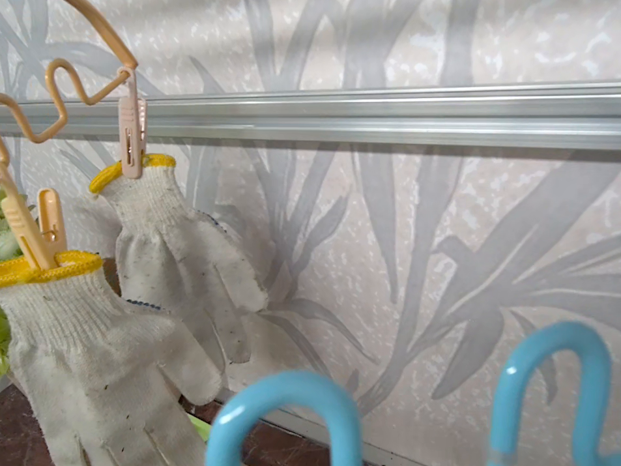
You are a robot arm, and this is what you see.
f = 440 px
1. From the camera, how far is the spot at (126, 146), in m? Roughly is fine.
Roughly 0.34 m
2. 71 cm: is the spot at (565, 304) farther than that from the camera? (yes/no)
No
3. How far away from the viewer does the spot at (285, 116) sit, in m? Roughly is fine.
Roughly 0.37 m
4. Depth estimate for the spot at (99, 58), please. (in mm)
Roughly 498 mm
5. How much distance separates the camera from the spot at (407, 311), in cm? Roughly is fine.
Roughly 43 cm
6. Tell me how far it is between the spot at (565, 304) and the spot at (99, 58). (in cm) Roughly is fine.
Roughly 51 cm
